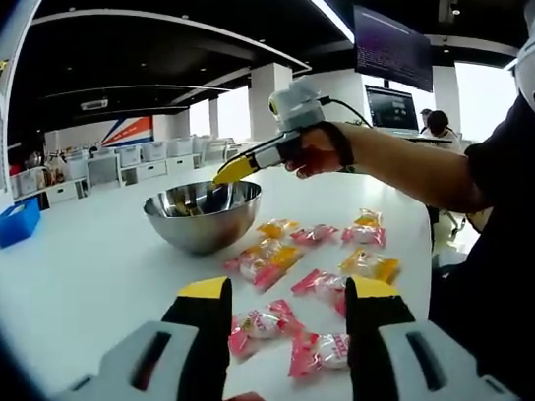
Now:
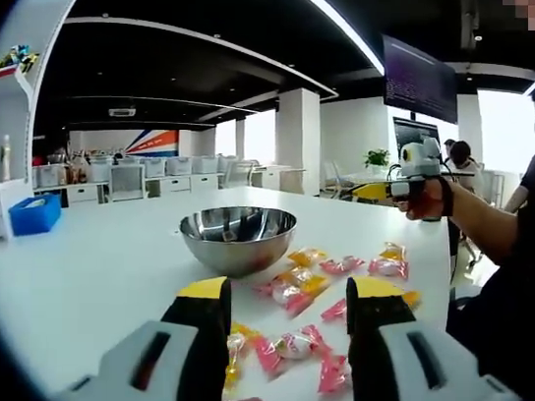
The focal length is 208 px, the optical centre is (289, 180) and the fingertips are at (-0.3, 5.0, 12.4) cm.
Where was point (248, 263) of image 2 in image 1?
[214, 237]
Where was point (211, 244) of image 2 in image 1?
[177, 220]
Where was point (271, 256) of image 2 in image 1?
[238, 227]
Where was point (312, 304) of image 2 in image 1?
[282, 277]
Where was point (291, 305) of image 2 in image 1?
[260, 279]
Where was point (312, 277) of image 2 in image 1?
[281, 249]
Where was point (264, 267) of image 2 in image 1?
[231, 241]
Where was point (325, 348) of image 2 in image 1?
[295, 325]
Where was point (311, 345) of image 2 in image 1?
[279, 322]
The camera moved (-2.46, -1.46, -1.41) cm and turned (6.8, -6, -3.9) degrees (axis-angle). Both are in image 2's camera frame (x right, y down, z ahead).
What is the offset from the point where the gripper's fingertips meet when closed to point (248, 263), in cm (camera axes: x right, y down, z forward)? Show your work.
Same point in image 1: (214, 237)
Lens distortion: too large to triangulate
Estimated depth ≈ 26.6 cm
Right of the camera ≈ -5.6 cm
Down from the camera ≈ 11.5 cm
Offset = (right, down, depth) - fingertips = (-5.6, 11.5, 26.6) - (-0.3, 5.0, 12.4) = (-5.3, 6.5, 14.2) cm
Would the fingertips close on that exact spot? no
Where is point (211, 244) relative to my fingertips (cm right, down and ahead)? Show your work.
Same point in image 1: (177, 220)
Lens distortion: too large to triangulate
Estimated depth ≈ 24.4 cm
Right of the camera ≈ -9.9 cm
Down from the camera ≈ 8.1 cm
Offset = (right, down, depth) - fingertips = (-9.9, 8.1, 24.4) - (-0.3, 5.0, 12.4) = (-9.6, 3.1, 12.0) cm
Would the fingertips close on that exact spot? no
